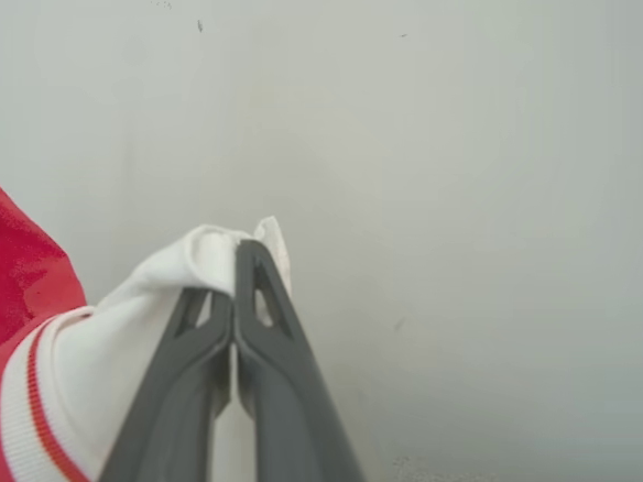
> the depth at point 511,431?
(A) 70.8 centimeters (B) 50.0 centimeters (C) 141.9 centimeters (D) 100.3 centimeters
B
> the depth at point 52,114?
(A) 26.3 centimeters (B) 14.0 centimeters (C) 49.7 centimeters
C
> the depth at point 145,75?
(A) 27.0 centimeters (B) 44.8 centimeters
B
